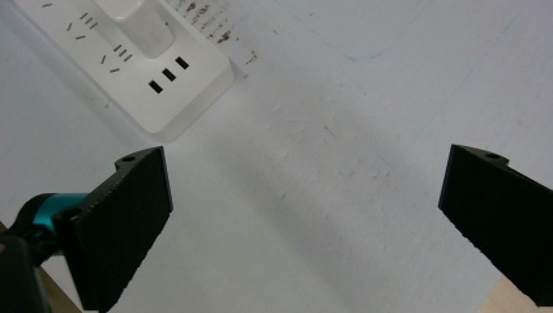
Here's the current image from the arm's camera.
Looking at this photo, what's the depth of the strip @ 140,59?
~22.4 centimeters

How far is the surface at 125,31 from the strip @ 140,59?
~2.7 centimeters

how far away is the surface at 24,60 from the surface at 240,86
~19.5 centimeters

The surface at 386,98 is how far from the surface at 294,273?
~16.8 centimeters

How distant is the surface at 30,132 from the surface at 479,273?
~38.7 centimeters

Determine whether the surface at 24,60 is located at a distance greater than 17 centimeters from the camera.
Yes

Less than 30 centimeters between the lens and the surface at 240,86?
Yes

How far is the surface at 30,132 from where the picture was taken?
~24.0 centimeters

